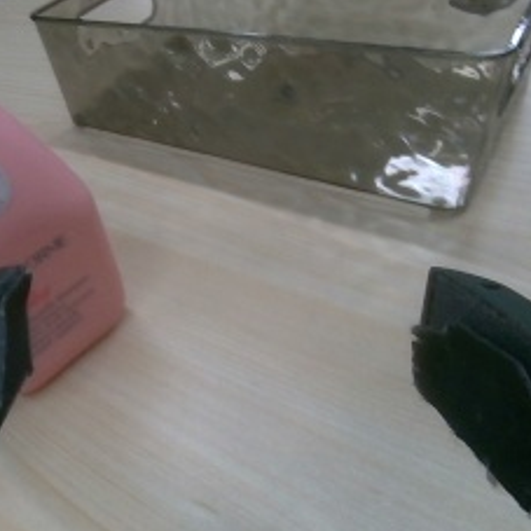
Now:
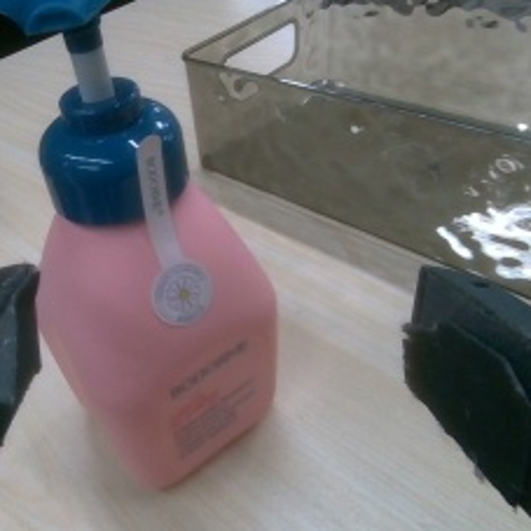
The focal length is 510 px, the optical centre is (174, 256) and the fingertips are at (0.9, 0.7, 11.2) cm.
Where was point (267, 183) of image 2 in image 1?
[131, 128]
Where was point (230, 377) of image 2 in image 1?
[59, 274]
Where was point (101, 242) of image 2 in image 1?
out of view
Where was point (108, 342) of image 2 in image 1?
out of view
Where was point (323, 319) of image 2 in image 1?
[179, 235]
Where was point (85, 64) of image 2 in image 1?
out of view
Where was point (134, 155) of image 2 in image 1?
out of view
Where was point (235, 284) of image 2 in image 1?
[35, 180]
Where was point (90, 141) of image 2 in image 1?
out of view
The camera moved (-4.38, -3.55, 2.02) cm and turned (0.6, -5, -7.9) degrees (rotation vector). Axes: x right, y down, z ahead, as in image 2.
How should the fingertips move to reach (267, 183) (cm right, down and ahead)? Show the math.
In image 1: (131, 128)
Lens distortion: small
Corrected for the turn = (131, 128) rotated by (-0.6, 5, 7.9) degrees = (193, 132)
Parallax in x = 193 - 267 = -74 px
Pixels from centre = 193 - 174 = 19 px
Depth = (focal length * move right - pixels from centre * move ahead) / parallax = (510 * (-4.38) - 19 * 2.02) / (-74) = (-2233.8 - 38.38) / (-74) = -2272.18 / (-74) = 30.7 cm
Right of the camera = (x - centre x) * depth / focal length = (267 - 174) * 30.7 / 510 = 5.6 cm
Down from the camera = (y - centre y) * depth / focal length = (183 - 256) * 30.7 / 510 = -4.4 cm
From the fingertips = (right, down, depth) - fingertips = (5.6, -4.4, 30.7) - (0.9, 0.7, 11.2) = (4.7, -5.1, 19.5) cm
Would the fingertips close on that exact spot? no
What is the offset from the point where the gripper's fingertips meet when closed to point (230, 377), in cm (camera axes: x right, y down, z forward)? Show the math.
In image 1: (59, 274)
Lens distortion: small
Corrected for the turn = (59, 274) rotated by (-0.6, 5, 7.9) degrees = (103, 266)
Parallax in x = 103 - 230 = -127 px
Pixels from centre = 103 - 174 = -71 px
Depth = (focal length * move right - pixels from centre * move ahead) / parallax = (510 * (-4.38) - (-71) * 2.02) / (-127) = (-2233.8 - (-143.42)) / (-127) = -2090.38 / (-127) = 16.5 cm
Right of the camera = (x - centre x) * depth / focal length = (230 - 174) * 16.5 / 510 = 1.8 cm
Down from the camera = (y - centre y) * depth / focal length = (377 - 256) * 16.5 / 510 = 3.9 cm
From the fingertips = (right, down, depth) - fingertips = (1.8, 3.9, 16.5) - (0.9, 0.7, 11.2) = (0.9, 3.2, 5.3) cm
Would the fingertips close on that exact spot? no
